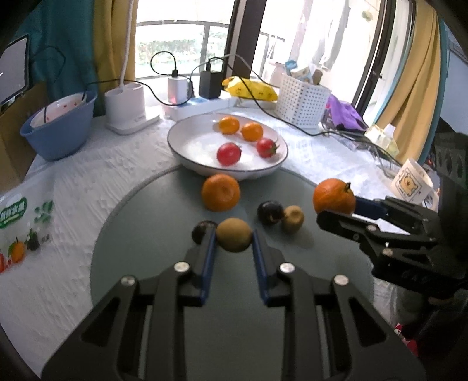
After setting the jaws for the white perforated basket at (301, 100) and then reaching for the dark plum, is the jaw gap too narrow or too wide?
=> too wide
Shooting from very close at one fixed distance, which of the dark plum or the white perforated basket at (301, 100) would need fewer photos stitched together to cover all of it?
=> the dark plum
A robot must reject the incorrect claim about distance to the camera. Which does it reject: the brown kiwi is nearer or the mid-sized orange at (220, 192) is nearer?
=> the mid-sized orange is nearer
